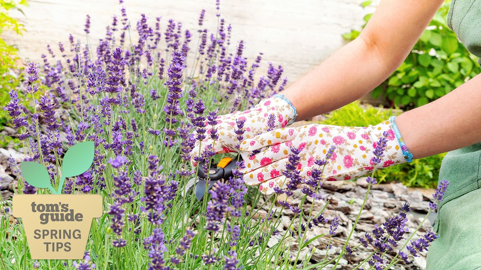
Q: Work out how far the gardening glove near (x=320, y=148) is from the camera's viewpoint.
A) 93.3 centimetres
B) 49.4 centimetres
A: A
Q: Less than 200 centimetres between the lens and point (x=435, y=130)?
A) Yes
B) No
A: A
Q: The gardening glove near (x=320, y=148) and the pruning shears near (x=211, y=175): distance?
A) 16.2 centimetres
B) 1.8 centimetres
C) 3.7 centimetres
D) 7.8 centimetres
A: A
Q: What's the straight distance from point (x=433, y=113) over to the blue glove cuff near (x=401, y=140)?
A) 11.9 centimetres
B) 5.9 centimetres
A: B
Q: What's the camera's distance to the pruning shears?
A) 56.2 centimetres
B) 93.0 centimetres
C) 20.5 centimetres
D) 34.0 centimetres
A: B
